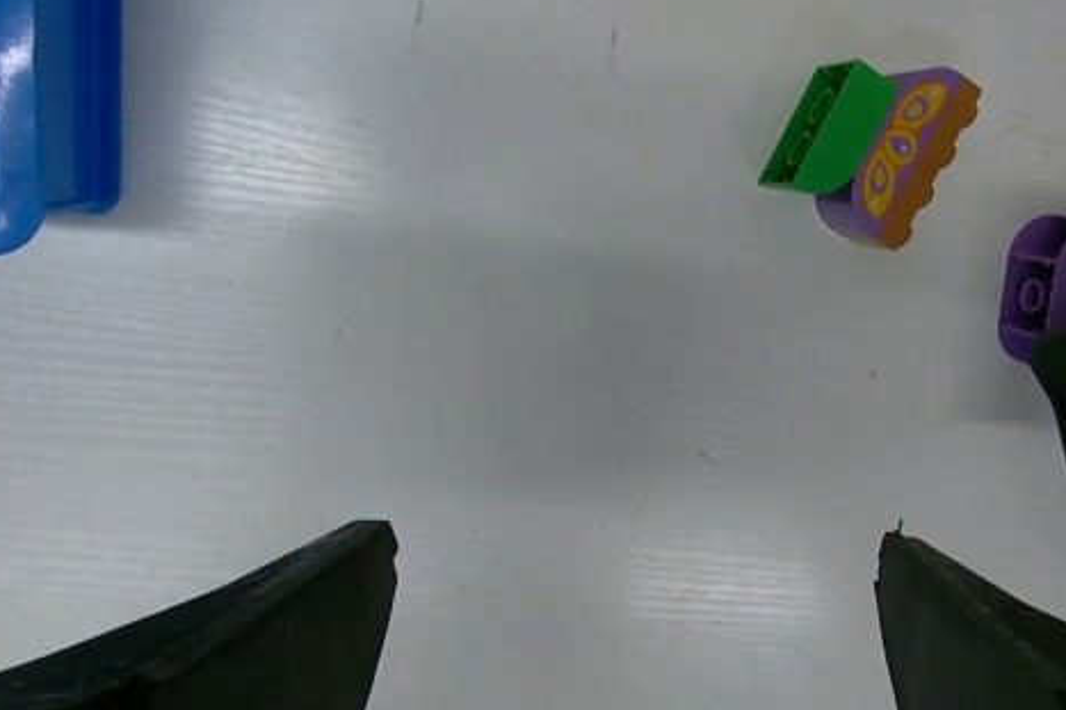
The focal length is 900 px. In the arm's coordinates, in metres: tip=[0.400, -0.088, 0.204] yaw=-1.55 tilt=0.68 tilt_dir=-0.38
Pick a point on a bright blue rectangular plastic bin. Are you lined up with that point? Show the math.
Bright blue rectangular plastic bin: at (28, 74)
Spot straight below the gripper: (494, 361)
Gap right in the image ≈ -0.107 m
Gap up in the image ≈ 0.082 m
Image right, in the arm's axes = (cos(yaw), sin(yaw)) = (cos(-1.55), sin(-1.55)) = (0.021, -1.000)
Image up, in the arm's axes = (-sin(yaw), cos(yaw)) = (1.000, 0.021)
Move = gap right × image right + gap up × image up = -0.107 × (0.021, -1.000) + 0.082 × (1.000, 0.021) = (0.080, 0.109) m
New position = tip + move = (0.400, -0.088) + (0.080, 0.109) = (0.480, 0.021) m
Length of the move = √(0.080² + 0.109²) = 0.135 m
Lined up (within 0.02 m)? 0.135 ≥ 0.02, so no
